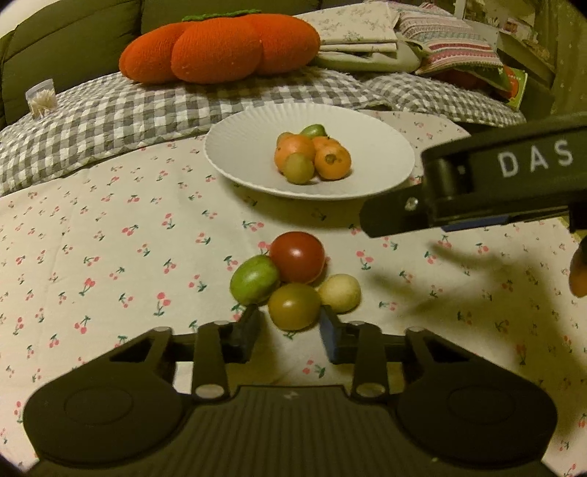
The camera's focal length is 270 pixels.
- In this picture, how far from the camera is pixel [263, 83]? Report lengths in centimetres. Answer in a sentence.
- Pixel [263, 83] appears at a camera distance of 36.2cm.
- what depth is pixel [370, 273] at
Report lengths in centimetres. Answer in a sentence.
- Pixel [370, 273] appears at a camera distance of 19.3cm.
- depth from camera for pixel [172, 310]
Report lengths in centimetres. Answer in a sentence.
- Judging by eye, pixel [172, 310] is 16.6cm from the camera.
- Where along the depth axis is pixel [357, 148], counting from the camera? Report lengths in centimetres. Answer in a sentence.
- The range from the camera to pixel [357, 148] is 28.8cm.
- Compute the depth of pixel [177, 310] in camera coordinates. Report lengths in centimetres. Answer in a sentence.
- From the lens, pixel [177, 310] is about 16.7cm away.
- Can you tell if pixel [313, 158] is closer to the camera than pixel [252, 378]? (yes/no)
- no
